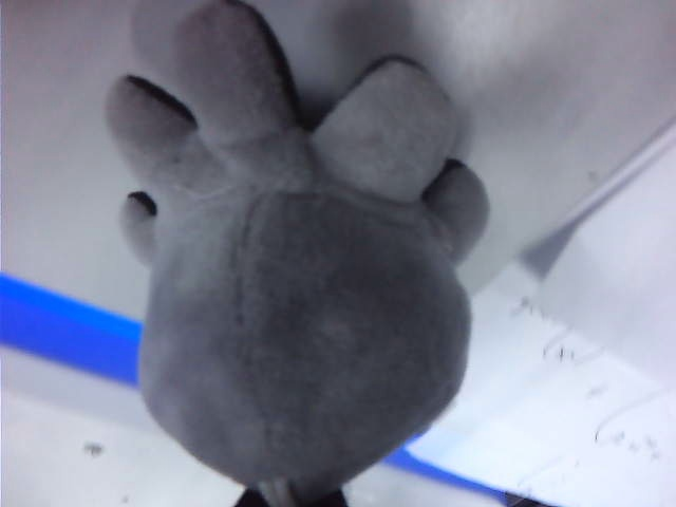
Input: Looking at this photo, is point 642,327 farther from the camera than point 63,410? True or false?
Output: False.
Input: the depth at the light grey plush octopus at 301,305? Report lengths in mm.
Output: ~72 mm.
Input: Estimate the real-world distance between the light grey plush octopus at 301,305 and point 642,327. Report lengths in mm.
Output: ~119 mm.
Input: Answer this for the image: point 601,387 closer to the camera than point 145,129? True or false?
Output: False.
